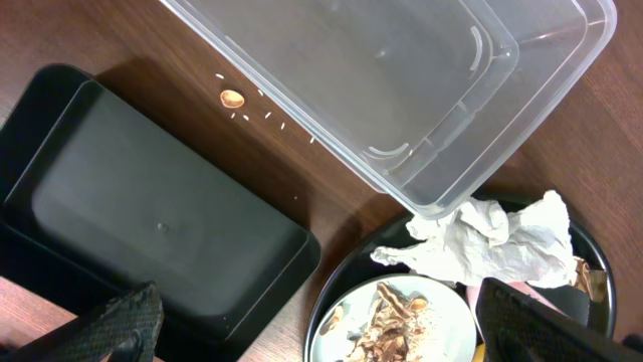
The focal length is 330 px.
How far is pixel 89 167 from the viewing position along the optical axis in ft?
0.98

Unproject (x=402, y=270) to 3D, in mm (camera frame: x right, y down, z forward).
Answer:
(86, 97, 353)

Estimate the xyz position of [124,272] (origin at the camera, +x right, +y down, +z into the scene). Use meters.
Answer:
(-0.201, 0.091, 0.327)

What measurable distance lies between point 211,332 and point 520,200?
0.35 meters

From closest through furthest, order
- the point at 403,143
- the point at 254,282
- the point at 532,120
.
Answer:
the point at 532,120, the point at 403,143, the point at 254,282

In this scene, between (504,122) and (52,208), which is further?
(52,208)

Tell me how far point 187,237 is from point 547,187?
1.259 ft

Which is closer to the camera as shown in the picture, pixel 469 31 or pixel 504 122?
pixel 504 122

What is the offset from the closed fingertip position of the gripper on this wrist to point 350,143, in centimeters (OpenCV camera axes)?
(2.7, -7.1, 22.1)

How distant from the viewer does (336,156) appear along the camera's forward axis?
297 millimetres

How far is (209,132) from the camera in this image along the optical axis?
30.3 centimetres

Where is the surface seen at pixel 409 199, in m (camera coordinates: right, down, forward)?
(0.061, 0.013, 0.233)

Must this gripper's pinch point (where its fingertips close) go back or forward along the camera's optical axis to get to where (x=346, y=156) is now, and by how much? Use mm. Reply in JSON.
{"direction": "forward", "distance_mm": 183}

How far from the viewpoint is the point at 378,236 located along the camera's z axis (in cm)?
32.7

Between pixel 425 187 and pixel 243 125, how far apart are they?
0.17m

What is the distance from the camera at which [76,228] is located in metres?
0.31

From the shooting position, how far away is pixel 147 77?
0.941 feet

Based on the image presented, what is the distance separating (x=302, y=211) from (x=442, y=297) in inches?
7.03

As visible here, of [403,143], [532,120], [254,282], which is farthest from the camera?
[254,282]

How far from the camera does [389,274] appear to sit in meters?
0.35

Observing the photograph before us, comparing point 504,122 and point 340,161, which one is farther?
point 340,161

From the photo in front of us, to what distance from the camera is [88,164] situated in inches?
11.71

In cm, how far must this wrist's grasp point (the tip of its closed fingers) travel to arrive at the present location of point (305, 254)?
24.5

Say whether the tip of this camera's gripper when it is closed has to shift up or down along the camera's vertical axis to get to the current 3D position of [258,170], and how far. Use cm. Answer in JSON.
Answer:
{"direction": "up", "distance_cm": 4.4}

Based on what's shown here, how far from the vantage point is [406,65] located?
0.30m

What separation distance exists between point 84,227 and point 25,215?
0.05 metres

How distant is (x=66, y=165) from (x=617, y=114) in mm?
550
